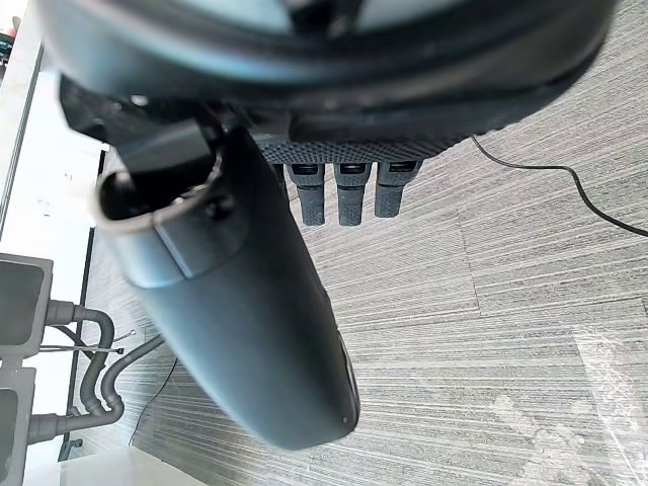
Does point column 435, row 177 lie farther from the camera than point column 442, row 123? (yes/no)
yes

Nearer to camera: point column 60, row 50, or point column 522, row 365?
point column 60, row 50

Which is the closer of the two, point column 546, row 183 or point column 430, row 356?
point column 546, row 183

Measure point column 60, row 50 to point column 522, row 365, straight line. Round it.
68 cm

